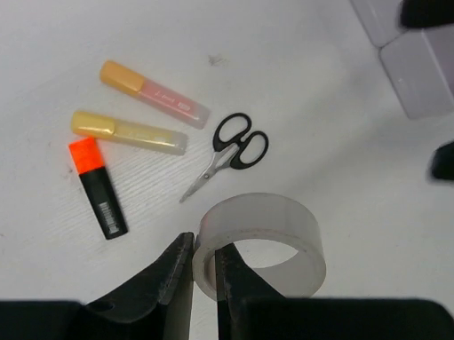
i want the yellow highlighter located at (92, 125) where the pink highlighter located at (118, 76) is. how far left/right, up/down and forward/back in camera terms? 1.0 inches to the right, 2.0 inches up and 0.1 inches forward
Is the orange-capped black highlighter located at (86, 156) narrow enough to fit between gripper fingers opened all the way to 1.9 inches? yes
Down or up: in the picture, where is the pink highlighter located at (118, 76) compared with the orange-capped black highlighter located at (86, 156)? up
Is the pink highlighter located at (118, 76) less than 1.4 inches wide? yes
